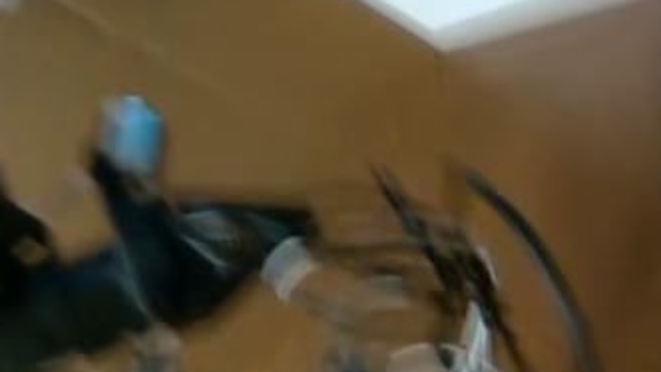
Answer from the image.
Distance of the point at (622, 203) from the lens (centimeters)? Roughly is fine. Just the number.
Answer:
50
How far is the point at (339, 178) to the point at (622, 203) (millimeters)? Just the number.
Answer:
533
